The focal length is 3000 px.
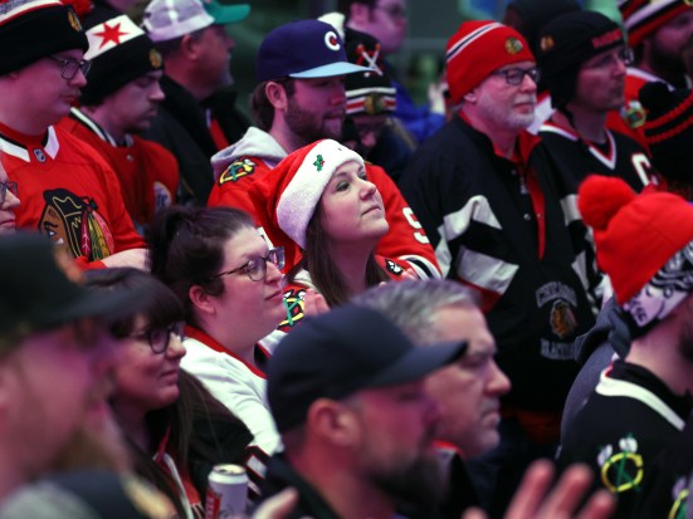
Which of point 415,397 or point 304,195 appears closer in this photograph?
point 415,397

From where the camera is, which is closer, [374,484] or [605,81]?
[374,484]

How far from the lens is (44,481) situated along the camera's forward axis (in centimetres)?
521

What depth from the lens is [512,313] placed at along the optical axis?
14119 mm

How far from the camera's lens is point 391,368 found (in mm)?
6953

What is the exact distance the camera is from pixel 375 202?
1184cm

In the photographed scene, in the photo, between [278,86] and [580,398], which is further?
[278,86]

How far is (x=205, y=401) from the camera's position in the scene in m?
9.95

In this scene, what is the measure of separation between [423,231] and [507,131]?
1501 millimetres

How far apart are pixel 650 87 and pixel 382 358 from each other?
695 centimetres

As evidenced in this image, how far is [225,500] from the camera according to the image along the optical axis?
8.55 m

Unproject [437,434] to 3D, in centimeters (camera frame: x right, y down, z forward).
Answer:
(23, 44, 756)

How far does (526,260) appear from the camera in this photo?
46.9 ft

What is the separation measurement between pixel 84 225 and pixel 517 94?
3.74 metres

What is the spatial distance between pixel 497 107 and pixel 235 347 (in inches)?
174

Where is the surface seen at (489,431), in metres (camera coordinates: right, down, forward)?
(0.38, 0.46, 8.04)

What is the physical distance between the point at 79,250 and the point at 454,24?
1595cm

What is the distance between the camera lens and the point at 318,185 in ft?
38.7

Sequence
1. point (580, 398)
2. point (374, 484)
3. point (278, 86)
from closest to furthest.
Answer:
point (374, 484)
point (580, 398)
point (278, 86)

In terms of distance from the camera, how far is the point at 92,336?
20.0 ft

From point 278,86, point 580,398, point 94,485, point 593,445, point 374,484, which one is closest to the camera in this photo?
point 94,485

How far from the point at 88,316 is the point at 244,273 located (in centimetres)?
484

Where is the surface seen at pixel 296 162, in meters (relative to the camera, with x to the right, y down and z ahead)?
(-0.20, -0.39, 12.07)
